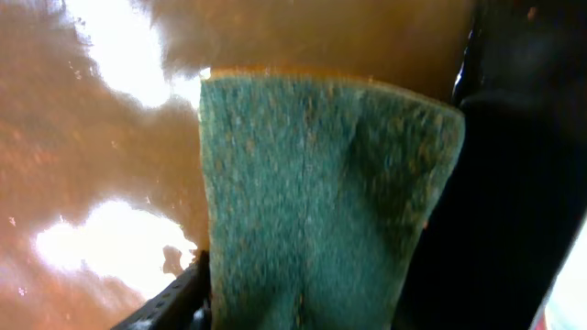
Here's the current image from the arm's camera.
[request] What's the z-distance of the spot at (411,164) from the camera?
[reply] 6.3 centimetres.
[request] The sponge near (312,202) from the spot at (378,71), distance?
[reply] 4.1 centimetres.
[request] how far apart the spot at (50,180) and the spot at (372,106)
[reply] 9.3 centimetres.
[request] Give the 3D distance separating the spot at (455,118) and the spot at (411,164).
[reply] 1.3 centimetres.
[request] the camera and the spot at (475,19) more than 4 centimetres apart? Reply YES or NO.
[reply] YES.
